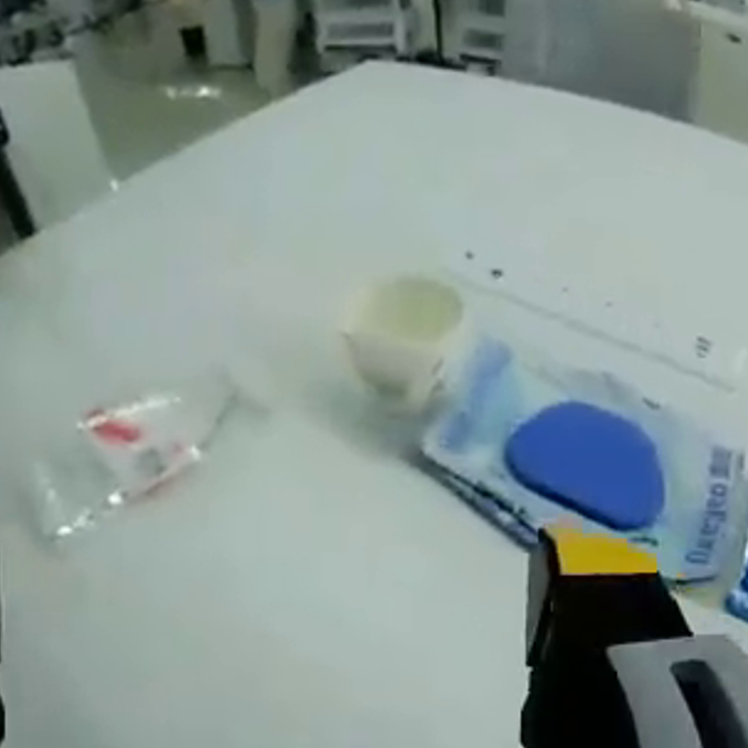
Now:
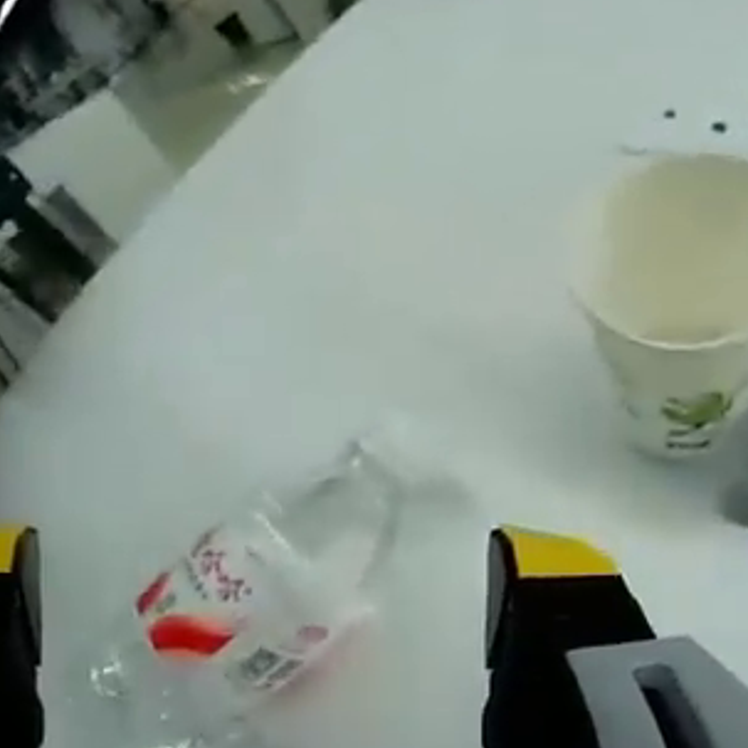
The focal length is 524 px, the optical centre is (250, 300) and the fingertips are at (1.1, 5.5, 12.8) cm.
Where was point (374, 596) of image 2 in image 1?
[207, 451]
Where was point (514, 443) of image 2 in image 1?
[302, 395]
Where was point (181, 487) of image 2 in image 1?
[90, 378]
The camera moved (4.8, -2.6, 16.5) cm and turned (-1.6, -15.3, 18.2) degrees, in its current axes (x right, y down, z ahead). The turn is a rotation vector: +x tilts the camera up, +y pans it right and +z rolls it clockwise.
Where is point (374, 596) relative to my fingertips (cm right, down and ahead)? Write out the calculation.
Match in image 1: (207, 451)
Lens distortion: too large to triangulate
Depth by eye ~ 16.3 cm
Right of the camera ~ 4.5 cm
Down from the camera ~ 10.7 cm
From the fingertips = (right, down, depth) - fingertips = (4.5, 10.7, 16.3) - (1.1, 5.5, 12.8) = (3.4, 5.2, 3.5) cm
Between the fingers? no
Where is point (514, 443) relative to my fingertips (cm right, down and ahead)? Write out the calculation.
Match in image 1: (302, 395)
Lens distortion: too large to triangulate
Depth by eye ~ 17.1 cm
Right of the camera ~ 9.8 cm
Down from the camera ~ 5.3 cm
From the fingertips = (right, down, depth) - fingertips = (9.8, 5.3, 17.1) - (1.1, 5.5, 12.8) = (8.7, -0.2, 4.3) cm
Between the fingers? no
